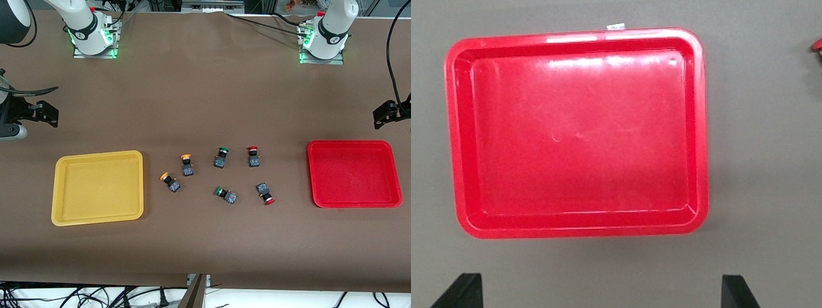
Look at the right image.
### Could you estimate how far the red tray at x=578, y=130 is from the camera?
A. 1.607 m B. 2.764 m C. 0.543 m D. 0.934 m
C.

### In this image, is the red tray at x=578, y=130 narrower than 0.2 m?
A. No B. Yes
A.

